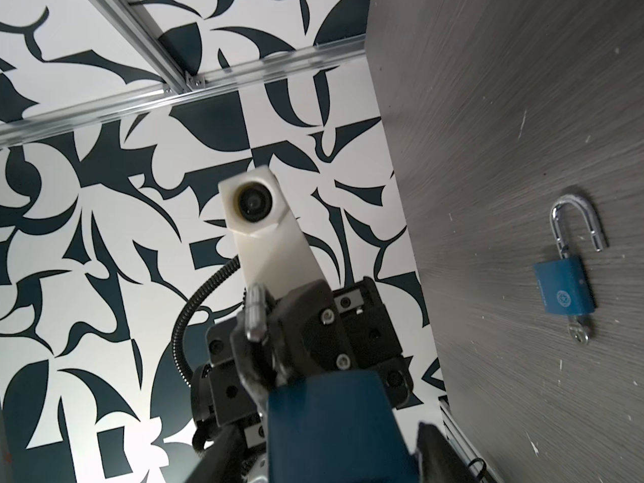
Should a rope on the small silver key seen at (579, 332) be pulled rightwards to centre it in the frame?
no
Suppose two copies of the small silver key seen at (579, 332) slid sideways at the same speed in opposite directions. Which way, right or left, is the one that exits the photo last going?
left
